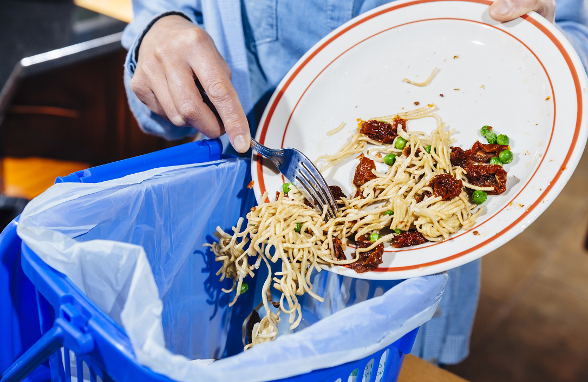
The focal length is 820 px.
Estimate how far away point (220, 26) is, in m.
0.76
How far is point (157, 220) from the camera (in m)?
0.67
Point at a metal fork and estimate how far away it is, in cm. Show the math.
Pixel: (292, 169)
Endpoints: (195, 81), (338, 209)
Apparent span = √((338 − 195)² + (209 − 81)²) = 192 px
Physical span ≈ 15.7 cm
Depth = focal length × physical span / apparent span = 820 × 15.7 / 192 = 67.1 cm
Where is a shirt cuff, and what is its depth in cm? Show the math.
Pixel: (140, 36)
Endpoints: (124, 69), (176, 11)
Apparent span = √((176 − 124)² + (69 − 11)²) = 78 px
Physical span ≈ 7.0 cm
Depth = focal length × physical span / apparent span = 820 × 7.0 / 78 = 73.6 cm
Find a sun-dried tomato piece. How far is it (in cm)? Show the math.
Pixel: (487, 177)
Endpoints: (464, 168), (505, 184)
Apparent span = √((505 − 464)² + (184 − 168)²) = 44 px
Physical span ≈ 3.5 cm
Depth = focal length × physical span / apparent span = 820 × 3.5 / 44 = 65.2 cm
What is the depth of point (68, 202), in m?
0.59
